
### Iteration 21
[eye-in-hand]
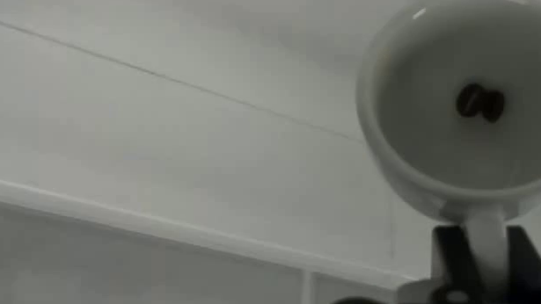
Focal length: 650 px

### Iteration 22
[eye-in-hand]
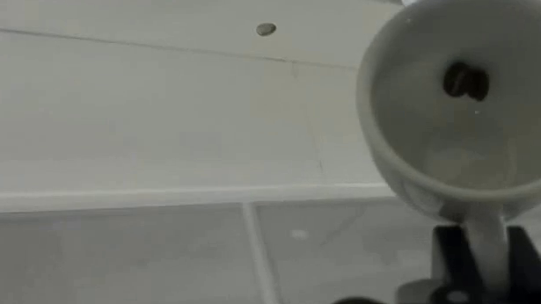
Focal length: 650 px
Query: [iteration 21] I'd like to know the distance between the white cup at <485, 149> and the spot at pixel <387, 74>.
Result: The white cup at <485, 149> and the spot at pixel <387, 74> are 1.8 inches apart.
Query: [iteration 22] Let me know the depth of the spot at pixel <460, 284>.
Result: The spot at pixel <460, 284> has a depth from the camera of 4.9 inches.
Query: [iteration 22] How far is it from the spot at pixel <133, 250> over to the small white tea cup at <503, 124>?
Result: Going straight from the spot at pixel <133, 250> to the small white tea cup at <503, 124> covers 10.5 inches.
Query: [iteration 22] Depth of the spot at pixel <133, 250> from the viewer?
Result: The distance between the lens and the spot at pixel <133, 250> is 15.8 inches.
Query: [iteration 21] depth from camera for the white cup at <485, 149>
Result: The camera is separated from the white cup at <485, 149> by 7.6 inches.
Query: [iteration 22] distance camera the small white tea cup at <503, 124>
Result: The distance from the camera to the small white tea cup at <503, 124> is 7.7 inches.
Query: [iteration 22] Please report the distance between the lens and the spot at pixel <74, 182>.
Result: Along the camera's viewing axis, the spot at pixel <74, 182> is 16.0 inches out.
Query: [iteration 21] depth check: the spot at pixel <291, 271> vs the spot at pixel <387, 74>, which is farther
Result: Of the pair the spot at pixel <291, 271> and the spot at pixel <387, 74>, the one farther out is the spot at pixel <291, 271>.
